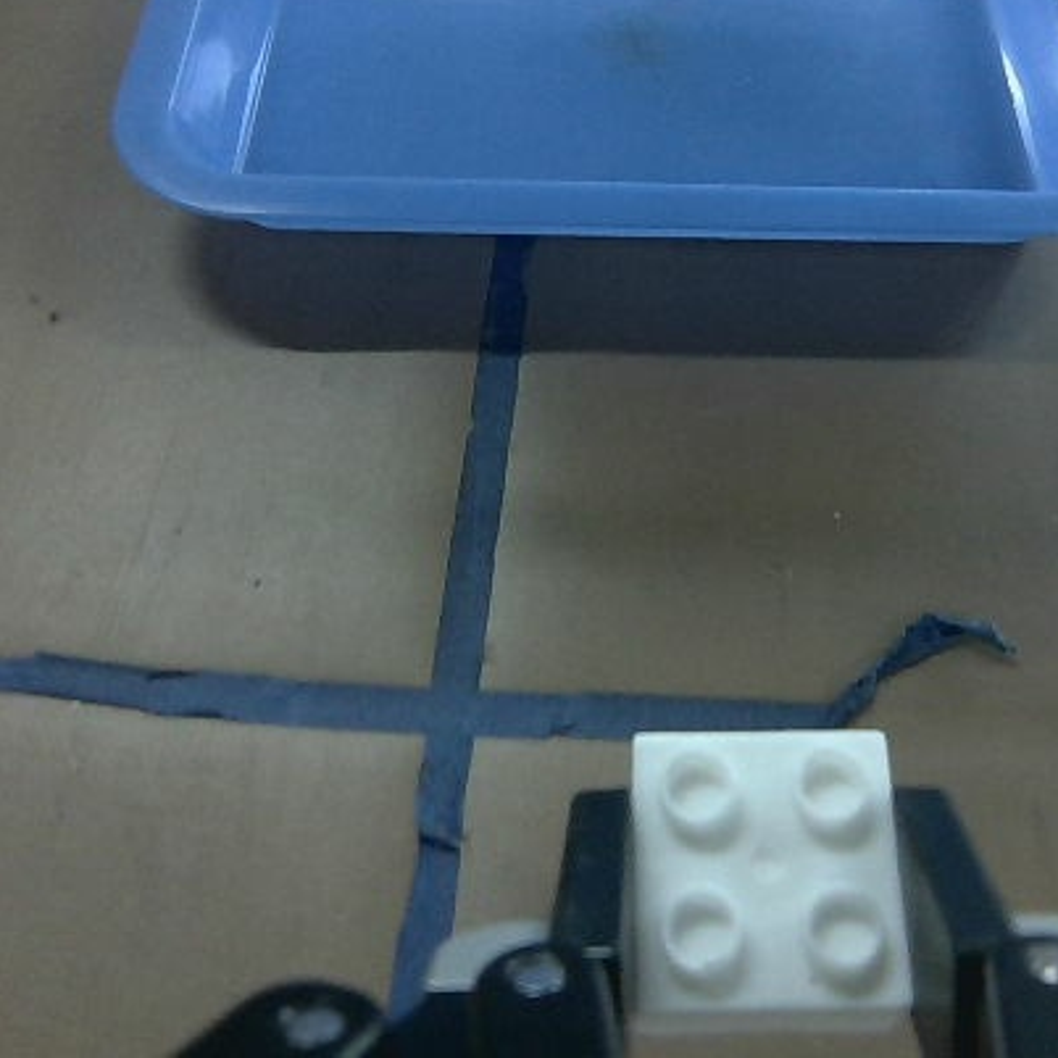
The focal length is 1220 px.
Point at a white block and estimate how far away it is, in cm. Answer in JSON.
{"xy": [767, 911], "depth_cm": 13.3}
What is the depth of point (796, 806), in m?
0.141
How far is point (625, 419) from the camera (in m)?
0.295
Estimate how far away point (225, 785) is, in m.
0.241
